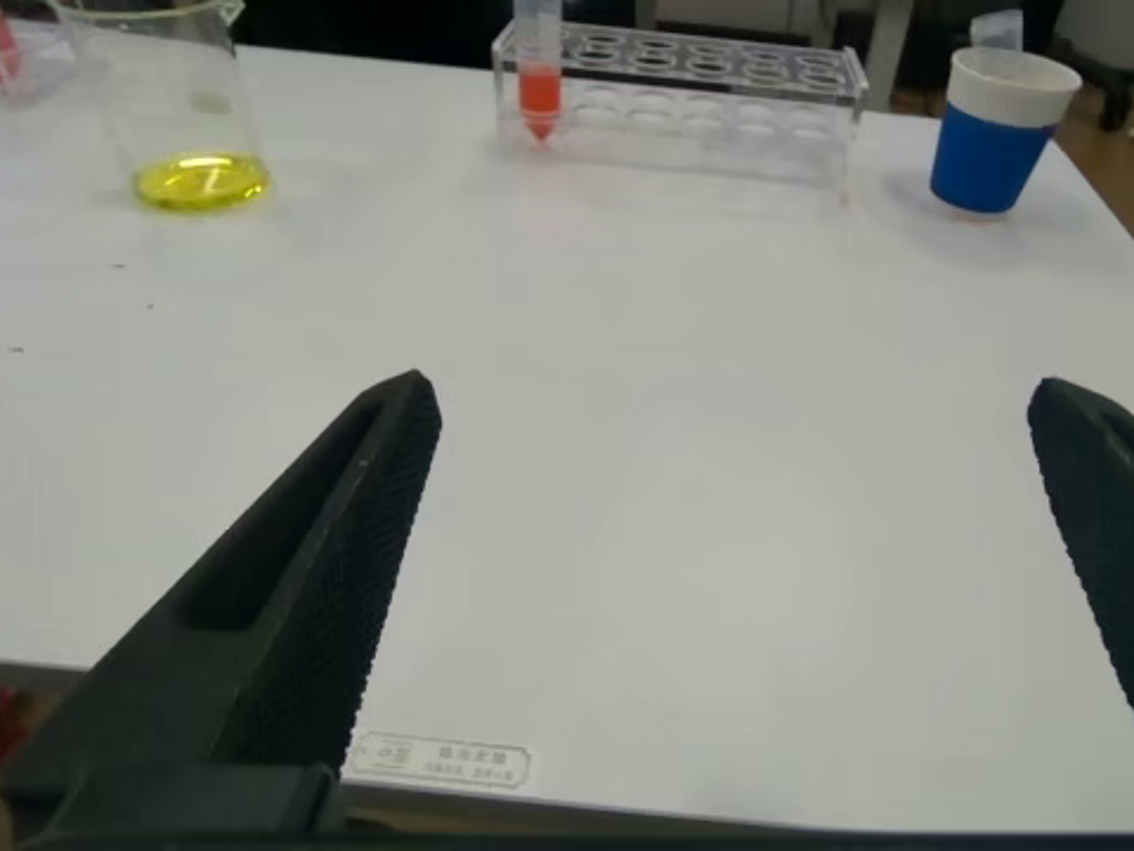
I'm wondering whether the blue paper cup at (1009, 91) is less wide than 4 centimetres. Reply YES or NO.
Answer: NO.
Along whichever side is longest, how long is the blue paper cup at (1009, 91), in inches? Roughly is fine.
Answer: 4 inches.
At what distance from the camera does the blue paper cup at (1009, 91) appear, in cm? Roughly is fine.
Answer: 45 centimetres.
